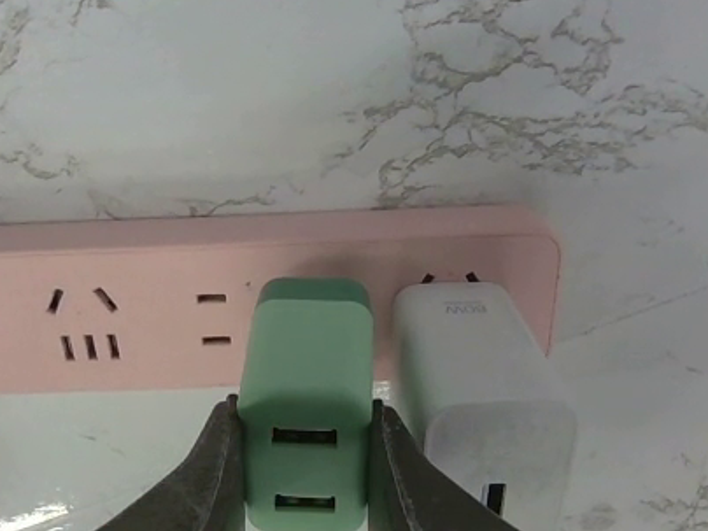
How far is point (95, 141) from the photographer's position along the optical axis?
191mm

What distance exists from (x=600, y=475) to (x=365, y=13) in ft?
0.579

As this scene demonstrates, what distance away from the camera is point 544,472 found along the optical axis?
13.9cm

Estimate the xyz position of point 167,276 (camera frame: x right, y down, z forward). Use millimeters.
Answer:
(-49, 3, 178)

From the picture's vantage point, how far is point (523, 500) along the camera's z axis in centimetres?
14.2

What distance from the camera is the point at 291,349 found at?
0.138 meters

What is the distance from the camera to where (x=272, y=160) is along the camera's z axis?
0.196 metres

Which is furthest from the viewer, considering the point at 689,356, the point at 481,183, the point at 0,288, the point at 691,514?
the point at 691,514

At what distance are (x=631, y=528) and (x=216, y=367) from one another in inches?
6.86

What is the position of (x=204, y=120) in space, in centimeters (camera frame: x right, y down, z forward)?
(-4.1, -4.0, 19.0)

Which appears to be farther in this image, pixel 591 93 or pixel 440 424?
pixel 591 93

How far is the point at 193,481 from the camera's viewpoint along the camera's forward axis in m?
0.097

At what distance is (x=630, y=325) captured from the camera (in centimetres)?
22.2

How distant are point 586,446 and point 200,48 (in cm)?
18.0

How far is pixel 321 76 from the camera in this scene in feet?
0.617

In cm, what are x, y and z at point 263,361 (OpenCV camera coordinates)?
(-1.8, 1.9, 13.5)

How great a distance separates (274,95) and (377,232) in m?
0.047

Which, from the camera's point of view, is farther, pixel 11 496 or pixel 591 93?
pixel 11 496

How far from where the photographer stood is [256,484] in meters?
0.135

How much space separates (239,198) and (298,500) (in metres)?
0.094

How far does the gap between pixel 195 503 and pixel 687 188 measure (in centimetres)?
17.5

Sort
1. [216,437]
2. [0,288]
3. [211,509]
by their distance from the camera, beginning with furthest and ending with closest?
[0,288] > [216,437] > [211,509]

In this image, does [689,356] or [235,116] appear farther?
[689,356]
